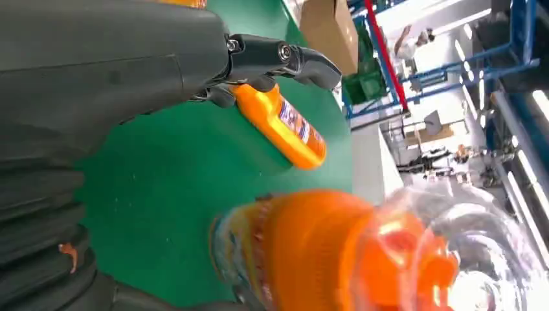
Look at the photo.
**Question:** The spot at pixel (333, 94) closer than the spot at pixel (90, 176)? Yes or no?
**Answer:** no

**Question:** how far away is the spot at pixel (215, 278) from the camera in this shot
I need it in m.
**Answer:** ~0.338 metres

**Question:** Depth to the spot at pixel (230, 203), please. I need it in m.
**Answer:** ~0.402 metres

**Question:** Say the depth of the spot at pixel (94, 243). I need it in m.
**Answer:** ~0.233 metres

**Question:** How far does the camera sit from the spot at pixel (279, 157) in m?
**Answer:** ~0.565 metres

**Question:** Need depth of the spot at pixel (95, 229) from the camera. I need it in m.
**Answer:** ~0.237 metres

